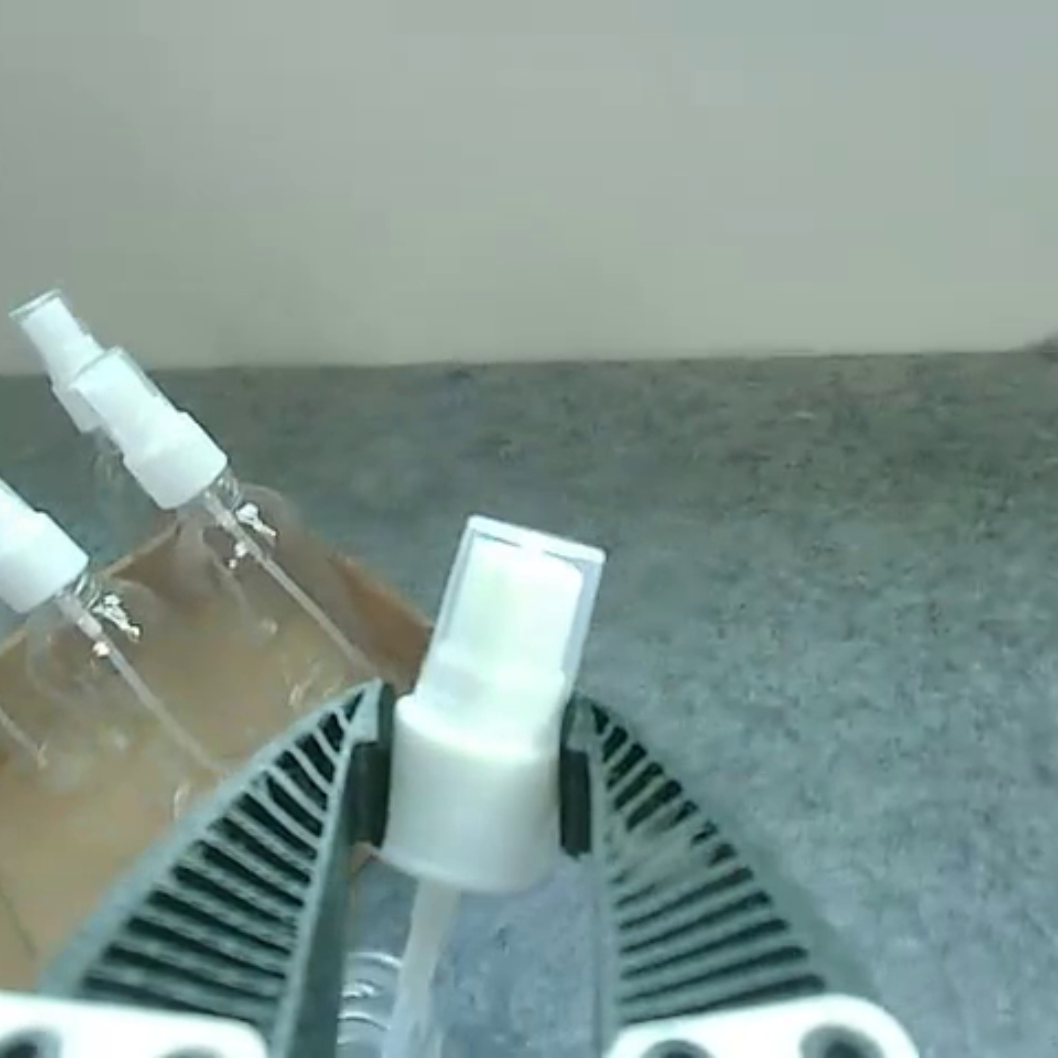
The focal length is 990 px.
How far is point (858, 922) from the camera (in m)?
0.256
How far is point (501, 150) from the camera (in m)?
0.400
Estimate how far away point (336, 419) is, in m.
0.474
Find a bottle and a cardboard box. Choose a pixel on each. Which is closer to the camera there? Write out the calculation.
Bottle: pixel (95, 629), depth ~ 26.6 cm
Cardboard box: pixel (14, 871), depth ~ 32.9 cm
Comparison: 26.6 < 32.9
Closer: bottle
